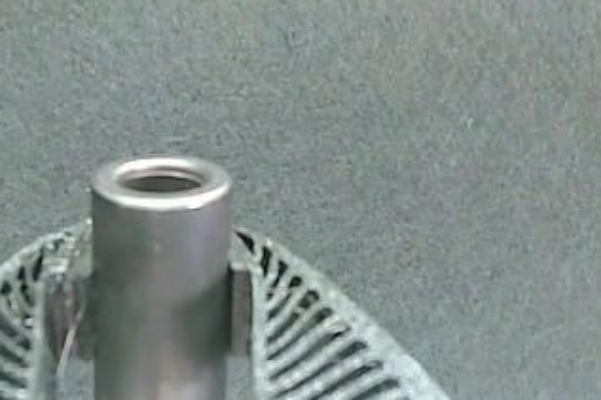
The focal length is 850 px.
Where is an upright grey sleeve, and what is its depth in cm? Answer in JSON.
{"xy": [156, 317], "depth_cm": 11.7}
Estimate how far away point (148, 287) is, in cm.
11.6
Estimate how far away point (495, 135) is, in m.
0.275
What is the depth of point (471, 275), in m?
0.251
